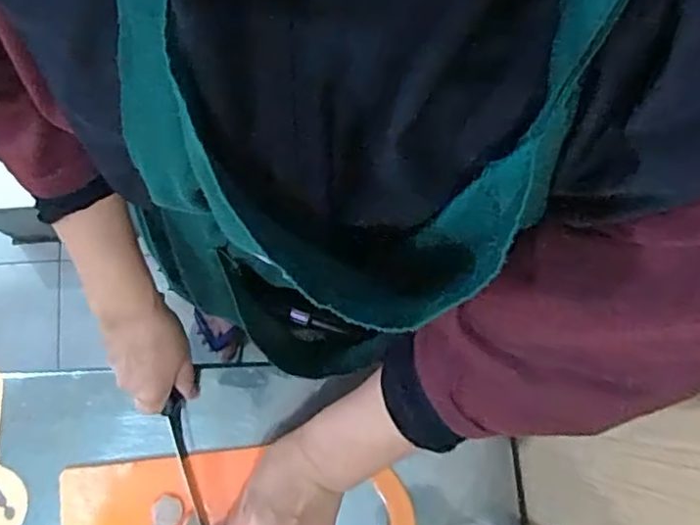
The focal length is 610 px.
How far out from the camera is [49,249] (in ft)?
4.032

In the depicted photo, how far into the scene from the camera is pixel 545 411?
0.338m

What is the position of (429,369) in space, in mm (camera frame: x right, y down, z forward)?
(41, 60, 370)

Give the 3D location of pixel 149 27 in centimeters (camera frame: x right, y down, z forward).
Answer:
(-7.3, -8.5, 20.7)

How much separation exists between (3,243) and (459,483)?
107.0 cm

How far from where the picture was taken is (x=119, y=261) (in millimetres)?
439

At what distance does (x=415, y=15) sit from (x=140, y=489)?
0.481m

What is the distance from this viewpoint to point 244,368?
580 mm

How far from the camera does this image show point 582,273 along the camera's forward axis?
0.248 m

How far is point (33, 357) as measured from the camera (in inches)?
44.97

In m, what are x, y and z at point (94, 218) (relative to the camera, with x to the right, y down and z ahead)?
(-0.190, -0.032, 0.426)

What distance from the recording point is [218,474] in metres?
0.538

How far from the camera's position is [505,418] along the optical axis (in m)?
0.351

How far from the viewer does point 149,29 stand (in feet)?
0.682

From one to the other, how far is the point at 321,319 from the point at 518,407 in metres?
0.234
